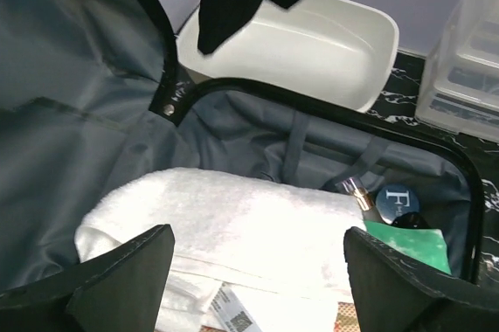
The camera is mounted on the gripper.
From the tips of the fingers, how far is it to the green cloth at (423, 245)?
316 mm
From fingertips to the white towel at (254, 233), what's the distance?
212 mm
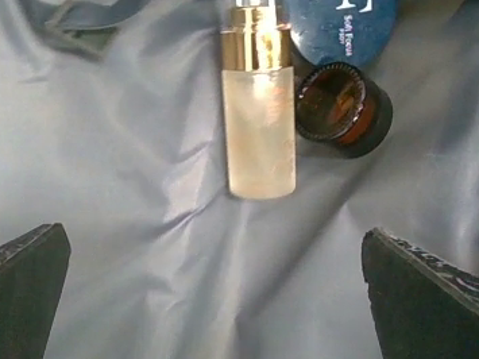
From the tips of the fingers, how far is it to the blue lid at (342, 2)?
184 mm
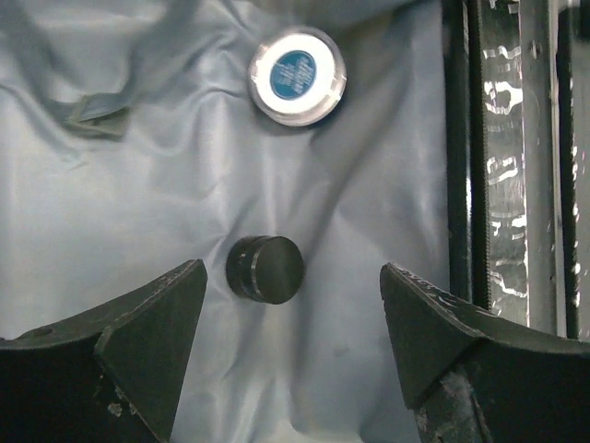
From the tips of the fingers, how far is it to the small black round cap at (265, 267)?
84 mm
